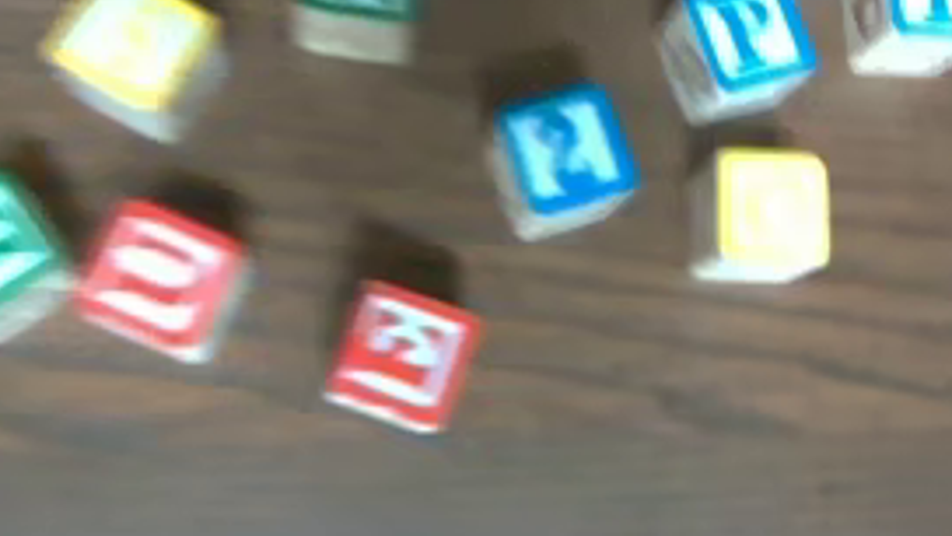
Going from the bottom of the image toward the top, which do you get to later: the yellow-topped cube @ column 761, row 187 or the red-edged block @ column 411, row 334?
the yellow-topped cube
If the photo were rotated 180 degrees, which side of the red-edged block @ column 411, row 334 would the yellow-faced cube @ column 131, row 47 be on, right or left?
right
If you stood facing the lens, would the yellow-topped cube @ column 761, row 187 be on your right compared to the red-edged block @ column 411, row 334?
no
If someone meant to list the yellow-topped cube @ column 761, row 187 and the yellow-faced cube @ column 131, row 47 from right to left but mistakenly went left to right, which would they name first, the yellow-topped cube @ column 761, row 187 or the yellow-faced cube @ column 131, row 47?
the yellow-faced cube
